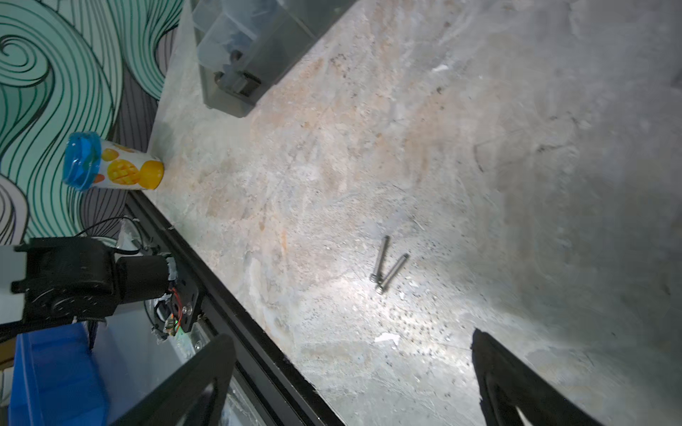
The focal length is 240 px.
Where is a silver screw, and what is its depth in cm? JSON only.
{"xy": [375, 277], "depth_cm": 19.8}
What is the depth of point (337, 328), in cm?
22.0
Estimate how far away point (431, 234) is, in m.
0.182
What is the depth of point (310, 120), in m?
0.264
